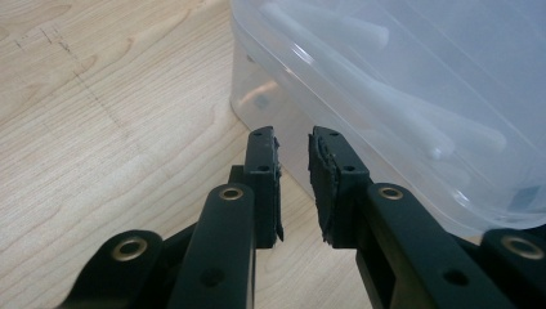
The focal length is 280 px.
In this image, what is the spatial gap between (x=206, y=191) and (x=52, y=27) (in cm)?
19.6

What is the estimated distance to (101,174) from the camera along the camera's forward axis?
207 millimetres

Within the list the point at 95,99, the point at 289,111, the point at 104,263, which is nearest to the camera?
the point at 104,263

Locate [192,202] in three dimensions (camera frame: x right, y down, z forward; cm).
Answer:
(-6.1, 3.7, 21.3)

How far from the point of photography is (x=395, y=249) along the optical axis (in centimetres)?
5.9

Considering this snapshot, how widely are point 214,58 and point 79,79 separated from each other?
113mm

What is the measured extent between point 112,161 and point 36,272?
0.084 m

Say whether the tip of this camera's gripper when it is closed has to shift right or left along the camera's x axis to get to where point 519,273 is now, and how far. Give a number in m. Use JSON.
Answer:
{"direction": "right", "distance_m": 0.038}

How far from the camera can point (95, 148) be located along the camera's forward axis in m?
0.212

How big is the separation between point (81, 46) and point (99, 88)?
0.144 ft

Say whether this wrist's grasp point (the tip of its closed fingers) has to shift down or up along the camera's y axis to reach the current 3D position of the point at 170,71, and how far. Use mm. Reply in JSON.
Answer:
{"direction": "up", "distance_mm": 75}

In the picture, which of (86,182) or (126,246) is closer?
(126,246)

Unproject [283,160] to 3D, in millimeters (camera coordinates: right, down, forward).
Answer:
(9, 5, 227)

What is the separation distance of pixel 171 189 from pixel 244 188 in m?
0.152

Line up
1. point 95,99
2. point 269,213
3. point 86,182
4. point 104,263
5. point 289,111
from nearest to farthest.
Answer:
point 104,263 < point 269,213 < point 289,111 < point 86,182 < point 95,99

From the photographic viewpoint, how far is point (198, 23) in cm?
26.9

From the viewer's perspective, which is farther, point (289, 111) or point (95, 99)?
point (95, 99)

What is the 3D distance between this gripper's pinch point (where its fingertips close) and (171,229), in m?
0.135

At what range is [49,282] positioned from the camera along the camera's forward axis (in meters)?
0.179

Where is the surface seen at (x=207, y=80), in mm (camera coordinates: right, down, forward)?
(-58, -66, 250)

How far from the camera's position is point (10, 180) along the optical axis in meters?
0.194

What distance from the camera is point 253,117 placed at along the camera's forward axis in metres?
0.223

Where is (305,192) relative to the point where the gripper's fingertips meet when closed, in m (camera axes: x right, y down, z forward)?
(0.017, 0.029, 0.121)

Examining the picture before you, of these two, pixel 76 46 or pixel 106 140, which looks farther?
pixel 76 46

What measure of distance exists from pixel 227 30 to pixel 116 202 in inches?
7.30

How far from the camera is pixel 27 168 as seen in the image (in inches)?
7.82

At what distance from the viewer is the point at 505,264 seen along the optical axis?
0.057 meters
